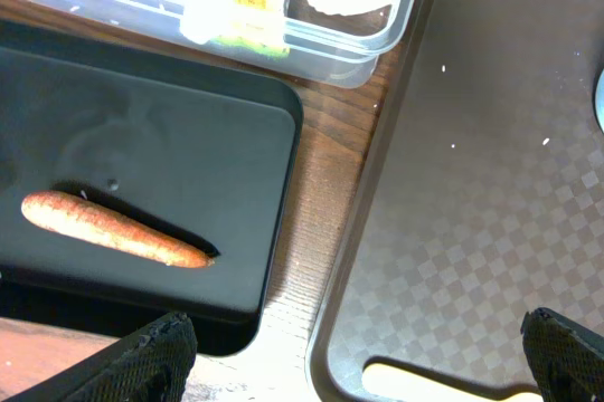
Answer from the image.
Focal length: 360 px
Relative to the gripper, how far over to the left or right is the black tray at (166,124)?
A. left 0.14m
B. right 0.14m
A
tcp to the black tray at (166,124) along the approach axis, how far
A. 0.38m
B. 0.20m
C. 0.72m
B
